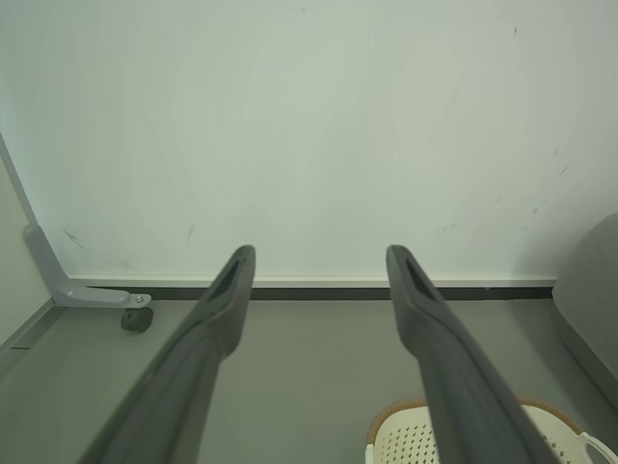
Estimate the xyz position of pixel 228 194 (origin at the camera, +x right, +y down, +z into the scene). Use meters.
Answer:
(-0.162, -0.075, 0.671)

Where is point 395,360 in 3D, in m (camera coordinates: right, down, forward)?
(0.177, 0.264, 0.656)

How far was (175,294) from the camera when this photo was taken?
0.771 m

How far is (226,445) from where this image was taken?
513mm

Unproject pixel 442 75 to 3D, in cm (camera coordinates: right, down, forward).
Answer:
(23.4, -27.3, 56.9)

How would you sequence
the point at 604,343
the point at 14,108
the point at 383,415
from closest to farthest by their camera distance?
the point at 383,415, the point at 604,343, the point at 14,108

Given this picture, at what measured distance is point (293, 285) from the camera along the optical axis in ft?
2.496

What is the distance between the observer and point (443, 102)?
589mm

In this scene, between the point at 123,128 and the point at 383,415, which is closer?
the point at 383,415

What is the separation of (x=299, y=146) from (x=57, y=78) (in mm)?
433

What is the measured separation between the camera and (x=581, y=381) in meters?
0.599

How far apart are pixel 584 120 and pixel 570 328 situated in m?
0.404

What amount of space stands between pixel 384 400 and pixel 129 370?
48.6cm

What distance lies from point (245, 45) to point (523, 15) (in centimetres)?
46.1

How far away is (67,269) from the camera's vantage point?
29.32 inches

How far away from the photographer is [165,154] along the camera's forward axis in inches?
24.91

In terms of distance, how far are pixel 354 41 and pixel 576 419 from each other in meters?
0.768

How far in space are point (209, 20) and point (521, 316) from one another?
885 millimetres

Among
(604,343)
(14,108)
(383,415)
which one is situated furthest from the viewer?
(14,108)

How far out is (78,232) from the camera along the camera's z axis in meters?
0.706

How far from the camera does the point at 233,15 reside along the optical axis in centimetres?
53.1

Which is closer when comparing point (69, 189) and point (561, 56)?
point (561, 56)
